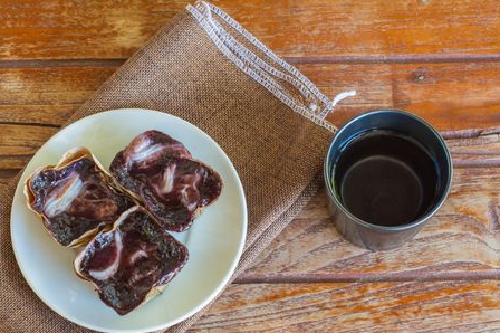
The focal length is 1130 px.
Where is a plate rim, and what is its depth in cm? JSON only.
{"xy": [183, 315], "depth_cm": 73.5}
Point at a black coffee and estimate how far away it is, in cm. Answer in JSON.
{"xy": [385, 178], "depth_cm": 76.5}
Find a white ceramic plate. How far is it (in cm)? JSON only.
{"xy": [200, 240], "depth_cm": 76.0}
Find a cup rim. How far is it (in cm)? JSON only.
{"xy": [400, 226], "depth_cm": 71.3}
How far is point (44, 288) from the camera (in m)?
0.747
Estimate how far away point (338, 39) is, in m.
0.841
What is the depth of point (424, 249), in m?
0.794
